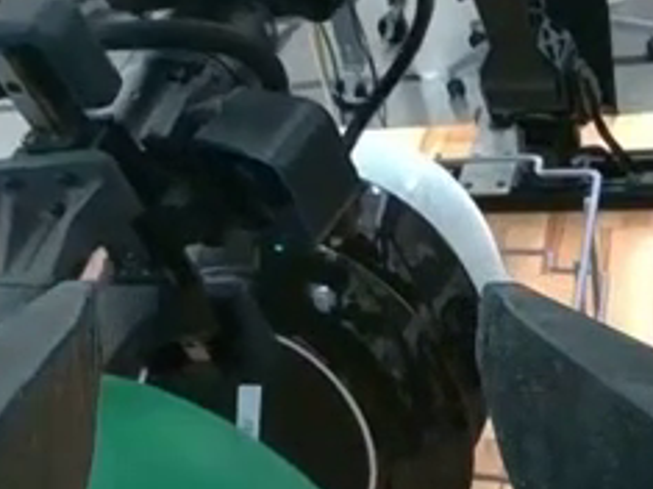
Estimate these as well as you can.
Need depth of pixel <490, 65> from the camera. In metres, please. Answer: 0.765 m
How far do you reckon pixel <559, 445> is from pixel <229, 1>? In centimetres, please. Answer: 31.6 cm
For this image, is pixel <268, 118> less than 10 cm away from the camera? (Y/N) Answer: N
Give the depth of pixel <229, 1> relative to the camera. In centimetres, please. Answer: 37.6 cm
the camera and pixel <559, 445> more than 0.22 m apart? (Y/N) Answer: N
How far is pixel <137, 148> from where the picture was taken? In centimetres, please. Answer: 31.3 cm
